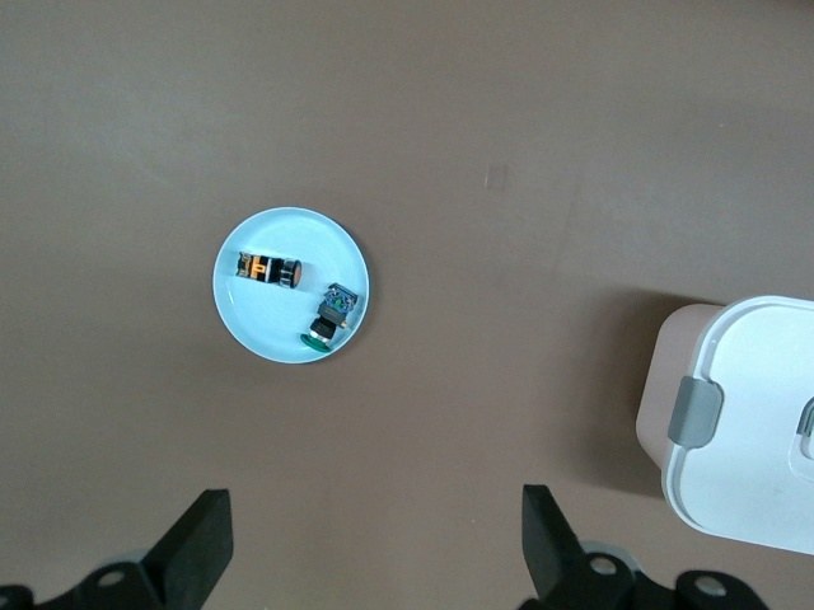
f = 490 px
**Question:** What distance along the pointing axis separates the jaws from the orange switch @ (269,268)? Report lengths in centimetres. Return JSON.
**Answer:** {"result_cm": 40.6}

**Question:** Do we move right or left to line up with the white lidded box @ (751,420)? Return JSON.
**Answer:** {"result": "right"}

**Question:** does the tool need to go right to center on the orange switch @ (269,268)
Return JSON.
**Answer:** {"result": false}

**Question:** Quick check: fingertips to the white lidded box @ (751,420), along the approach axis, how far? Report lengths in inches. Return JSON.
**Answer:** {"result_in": 11.0}

